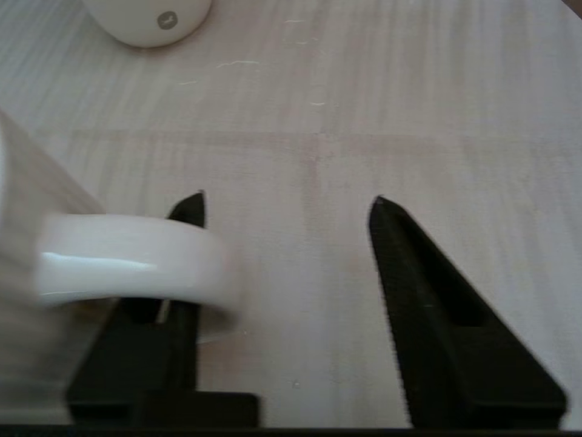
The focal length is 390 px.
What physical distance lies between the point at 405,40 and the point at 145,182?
6.00 inches

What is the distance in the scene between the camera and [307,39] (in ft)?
0.693

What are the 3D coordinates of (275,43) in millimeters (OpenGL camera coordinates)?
(-9, 95, -210)

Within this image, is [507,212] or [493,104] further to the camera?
[493,104]

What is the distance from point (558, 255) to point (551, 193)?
2.8 cm

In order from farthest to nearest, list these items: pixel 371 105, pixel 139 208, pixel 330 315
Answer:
pixel 371 105
pixel 139 208
pixel 330 315

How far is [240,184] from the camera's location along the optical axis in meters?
0.171

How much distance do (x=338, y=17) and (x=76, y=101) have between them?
0.485 feet

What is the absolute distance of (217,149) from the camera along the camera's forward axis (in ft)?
0.589

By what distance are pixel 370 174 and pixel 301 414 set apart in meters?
0.099

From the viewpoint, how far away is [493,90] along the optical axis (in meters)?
0.193

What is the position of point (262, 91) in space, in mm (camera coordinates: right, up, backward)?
(-15, 64, -195)

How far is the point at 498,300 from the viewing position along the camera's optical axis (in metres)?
0.146

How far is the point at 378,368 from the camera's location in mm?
137

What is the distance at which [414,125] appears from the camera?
18.4 centimetres

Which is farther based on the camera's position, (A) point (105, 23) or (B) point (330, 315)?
(A) point (105, 23)

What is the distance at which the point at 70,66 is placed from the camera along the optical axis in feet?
0.654

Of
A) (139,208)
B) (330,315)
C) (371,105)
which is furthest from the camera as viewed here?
(371,105)

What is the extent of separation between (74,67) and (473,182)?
206mm

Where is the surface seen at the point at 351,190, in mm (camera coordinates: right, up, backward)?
(25, 12, -169)

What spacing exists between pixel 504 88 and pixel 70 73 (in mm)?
219

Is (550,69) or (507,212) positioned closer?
(507,212)

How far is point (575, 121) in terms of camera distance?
7.21 inches
